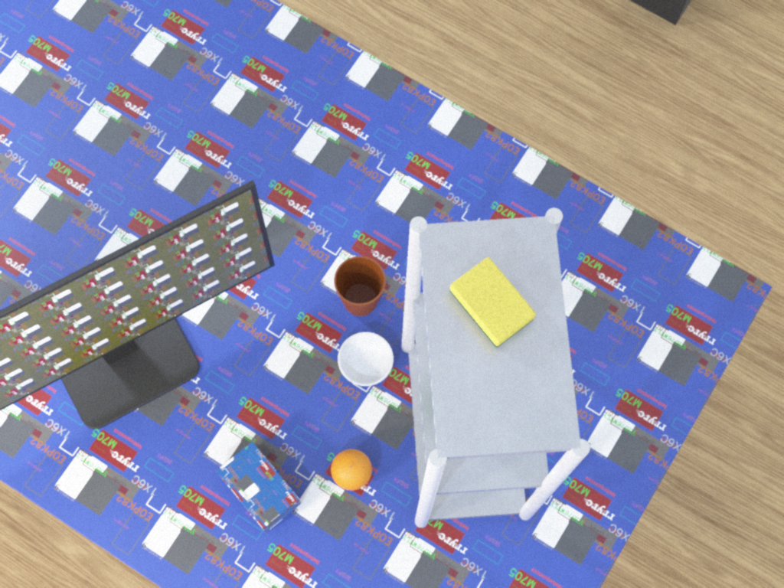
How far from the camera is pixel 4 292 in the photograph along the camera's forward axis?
7.473 feet

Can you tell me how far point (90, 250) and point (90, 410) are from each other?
292 mm

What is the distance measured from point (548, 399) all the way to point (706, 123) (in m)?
1.934

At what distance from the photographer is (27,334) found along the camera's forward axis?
1891mm

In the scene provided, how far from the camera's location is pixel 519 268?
1648 millimetres

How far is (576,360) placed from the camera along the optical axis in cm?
225.3

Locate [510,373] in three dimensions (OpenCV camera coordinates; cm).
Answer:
(14.7, 9.8, 160.8)

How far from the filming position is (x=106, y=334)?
2060 mm

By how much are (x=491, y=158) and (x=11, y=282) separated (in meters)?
0.884

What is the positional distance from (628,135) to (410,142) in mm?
1126

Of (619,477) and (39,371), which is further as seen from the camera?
(619,477)

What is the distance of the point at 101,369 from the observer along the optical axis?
7.314 ft

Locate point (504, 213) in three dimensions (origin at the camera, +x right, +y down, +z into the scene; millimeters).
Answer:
(203, -145, 2331)

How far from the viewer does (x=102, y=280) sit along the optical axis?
6.098ft

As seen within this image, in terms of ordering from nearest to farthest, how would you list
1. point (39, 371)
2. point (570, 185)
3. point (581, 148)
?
point (39, 371) → point (570, 185) → point (581, 148)

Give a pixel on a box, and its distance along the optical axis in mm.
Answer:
(259, 487), 2120 mm

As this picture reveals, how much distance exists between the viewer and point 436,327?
162.4 cm

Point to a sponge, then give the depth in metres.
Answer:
[492,302], 1.608 metres

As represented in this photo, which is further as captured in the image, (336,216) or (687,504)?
(687,504)
